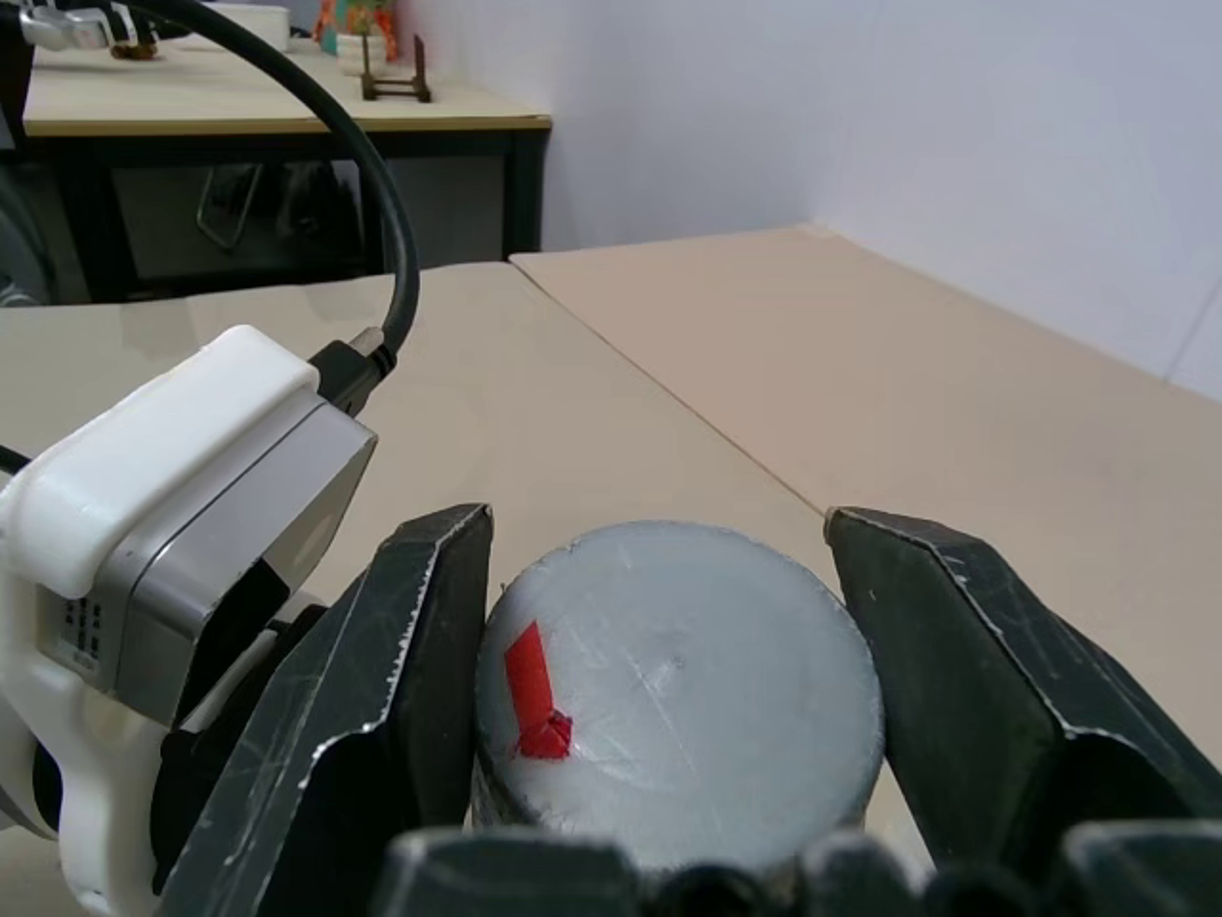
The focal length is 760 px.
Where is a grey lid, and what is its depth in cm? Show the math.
Location: (711, 673)
Endpoints: (477, 692), (878, 699)
Span in pixels = √((878 - 477)² + (699 - 692)²) = 401 px
Physical span ≈ 4.2 cm
Distance from the camera = focal length · physical span / span in pixels = 760 · 4.2 / 401 = 8.0 cm
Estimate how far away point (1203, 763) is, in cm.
5.8
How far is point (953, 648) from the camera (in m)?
0.071
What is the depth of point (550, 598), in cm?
8.6
